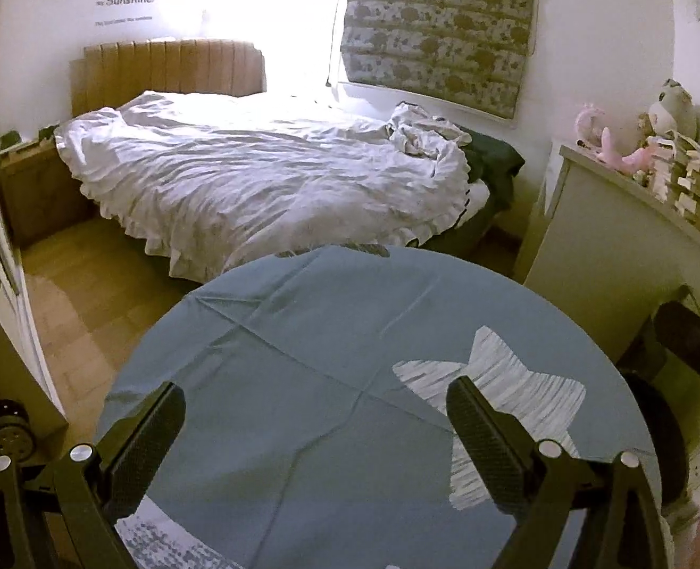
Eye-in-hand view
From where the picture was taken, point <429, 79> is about 168 cm away.
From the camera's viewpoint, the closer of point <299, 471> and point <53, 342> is point <299, 471>.
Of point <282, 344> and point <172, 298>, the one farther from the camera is point <172, 298>.
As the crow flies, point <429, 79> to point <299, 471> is 209 cm.
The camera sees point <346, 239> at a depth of 60 cm.
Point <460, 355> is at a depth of 31 cm.
